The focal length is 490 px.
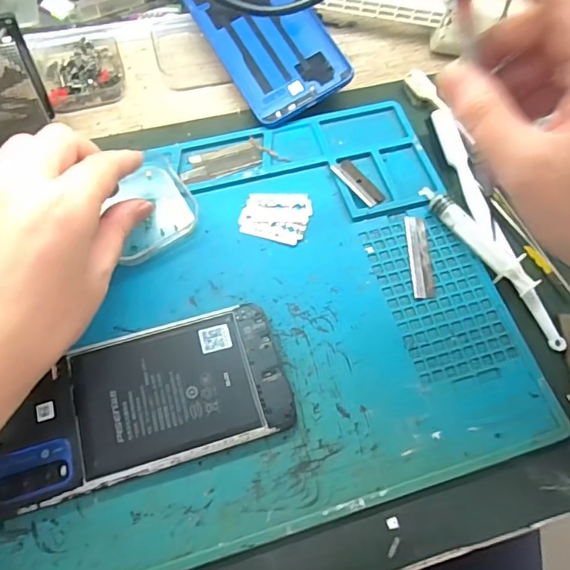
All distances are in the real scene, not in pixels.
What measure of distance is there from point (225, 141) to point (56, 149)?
0.133 metres

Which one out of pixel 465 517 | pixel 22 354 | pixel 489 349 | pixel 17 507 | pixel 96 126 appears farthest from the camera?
pixel 96 126

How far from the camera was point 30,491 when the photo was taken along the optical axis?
239 millimetres

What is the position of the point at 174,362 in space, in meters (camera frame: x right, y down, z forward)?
(-0.061, 0.042, 0.269)

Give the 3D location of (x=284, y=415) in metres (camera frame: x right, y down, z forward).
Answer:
(-0.001, 0.069, 0.265)

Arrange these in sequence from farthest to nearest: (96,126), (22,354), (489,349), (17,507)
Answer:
(96,126), (489,349), (17,507), (22,354)

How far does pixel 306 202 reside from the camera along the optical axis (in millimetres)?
326

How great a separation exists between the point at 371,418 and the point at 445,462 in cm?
4.3

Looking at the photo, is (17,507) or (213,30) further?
(213,30)

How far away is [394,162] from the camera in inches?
13.64

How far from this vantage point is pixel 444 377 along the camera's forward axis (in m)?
0.290

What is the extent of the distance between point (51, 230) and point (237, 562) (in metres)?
0.180

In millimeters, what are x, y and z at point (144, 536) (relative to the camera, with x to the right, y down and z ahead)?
(-69, 123, 245)

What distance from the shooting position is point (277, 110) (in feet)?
1.139

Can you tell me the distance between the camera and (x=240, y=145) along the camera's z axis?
33.9 centimetres

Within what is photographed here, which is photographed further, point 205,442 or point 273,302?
point 273,302

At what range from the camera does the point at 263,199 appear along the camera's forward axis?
32.5 centimetres

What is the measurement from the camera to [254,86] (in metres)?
0.351

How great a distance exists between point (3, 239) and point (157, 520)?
0.154 meters

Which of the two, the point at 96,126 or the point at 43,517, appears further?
the point at 96,126

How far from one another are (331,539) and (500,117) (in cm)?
21.3

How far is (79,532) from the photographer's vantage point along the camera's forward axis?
0.243m
